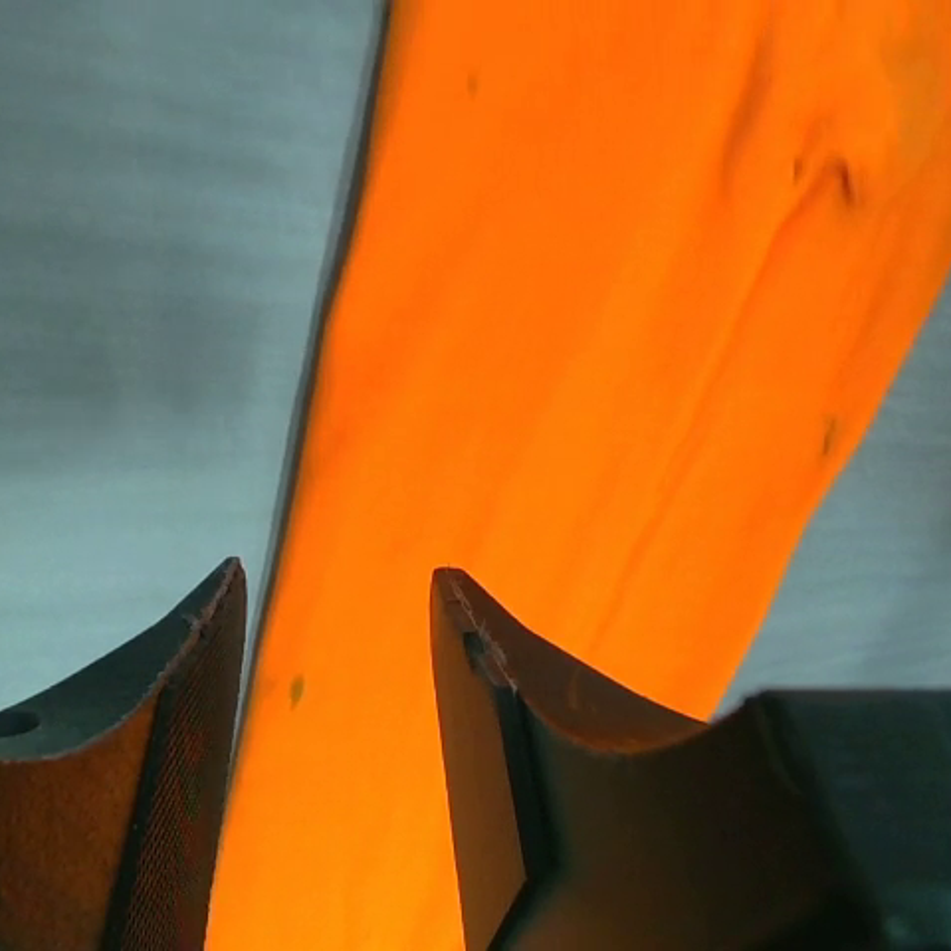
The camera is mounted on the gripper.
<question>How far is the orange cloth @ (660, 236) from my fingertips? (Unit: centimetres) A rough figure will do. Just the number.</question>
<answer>13</answer>
